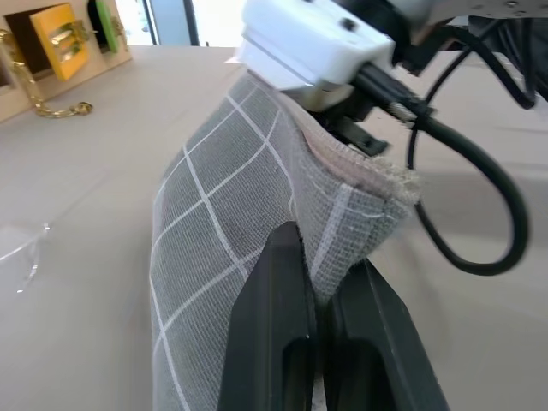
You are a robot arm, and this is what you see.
estimated 3D distance, point (61,267) to point (207,397): 16 cm.
estimated 3D distance, point (197,378) to point (187,104): 36 cm.
estimated 3D distance, point (52,318) to point (366,141): 18 cm.
viewer distance to point (61,267): 20 cm.
more distant of point (542,181) / point (187,104): Point (187,104).
